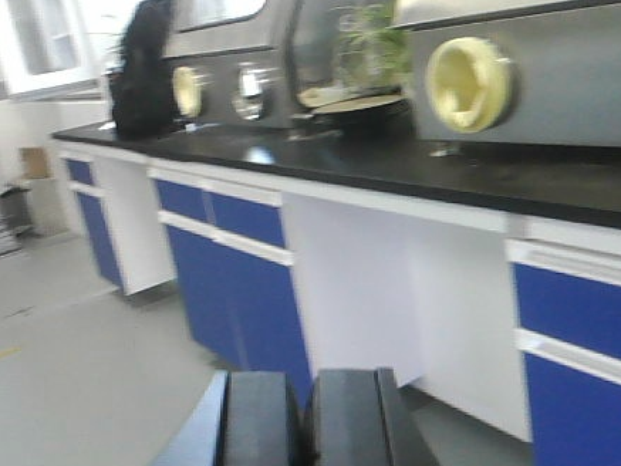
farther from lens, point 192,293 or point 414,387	Point 192,293
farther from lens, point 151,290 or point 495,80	Point 151,290
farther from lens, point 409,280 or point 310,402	Point 409,280
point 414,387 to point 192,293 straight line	0.76 m
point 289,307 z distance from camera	1.70 m
